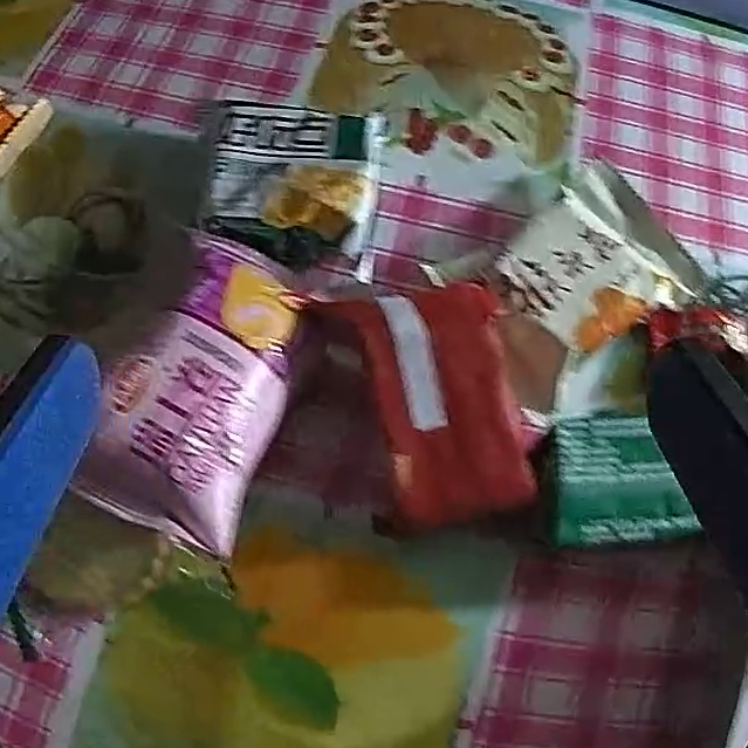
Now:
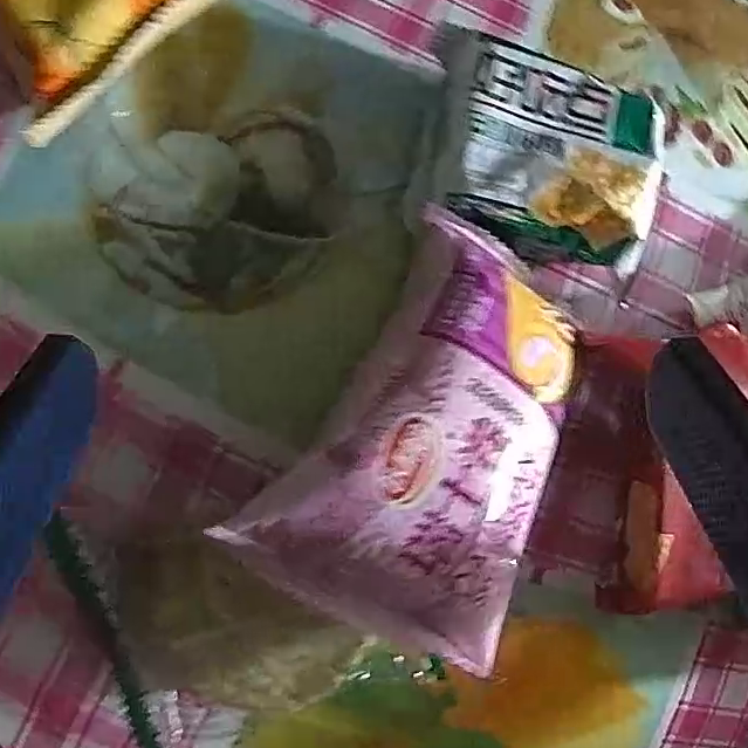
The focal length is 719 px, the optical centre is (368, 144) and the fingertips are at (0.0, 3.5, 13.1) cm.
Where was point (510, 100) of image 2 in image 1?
[247, 143]
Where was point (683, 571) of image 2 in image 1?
[436, 492]
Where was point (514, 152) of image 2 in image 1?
[248, 180]
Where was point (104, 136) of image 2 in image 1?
out of view
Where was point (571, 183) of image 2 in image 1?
[292, 192]
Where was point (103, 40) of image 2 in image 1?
out of view
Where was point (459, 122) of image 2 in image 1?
[209, 168]
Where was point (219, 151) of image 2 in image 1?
[65, 225]
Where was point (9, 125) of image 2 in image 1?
out of view
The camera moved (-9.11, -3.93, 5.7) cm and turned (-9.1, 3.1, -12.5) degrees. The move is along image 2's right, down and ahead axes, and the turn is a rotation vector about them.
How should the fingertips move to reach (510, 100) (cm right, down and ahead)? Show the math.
Match in image 1: (247, 143)
Lens distortion: small
Without the rotation = (247, 143) rotated by (9.1, -3.1, 12.5) degrees = (220, -3)
Shift in x = 220 - 510 = -290 px
Pixels from centre = 220 - 368 = -148 px
Depth = (focal length · move right - pixels from centre · move ahead) / shift = (719 · (-9.11) - (-148) · 5.7) / (-290) = (-6550.09 - (-843.6)) / (-290) = -5706.49 / (-290) = 19.7 cm
Right of the camera = (x - centre x) · depth / focal length = (510 - 368) · 19.7 / 719 = 3.9 cm
Down from the camera = (y - centre y) · depth / focal length = (100 - 144) · 19.7 / 719 = -1.2 cm
From the fingertips = (right, down, depth) - fingertips = (3.9, -1.2, 19.7) - (0.0, 3.5, 13.1) = (3.9, -4.7, 6.6) cm
Between the fingers? no
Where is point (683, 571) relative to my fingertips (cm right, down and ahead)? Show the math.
Match in image 1: (436, 492)
Lens distortion: too large to triangulate
Depth by eye ≈ 14.6 cm
Right of the camera ≈ 8.0 cm
Down from the camera ≈ 10.8 cm
From the fingertips = (right, down, depth) - fingertips = (8.0, 10.8, 14.6) - (0.0, 3.5, 13.1) = (8.0, 7.3, 1.5) cm
Between the fingers? no
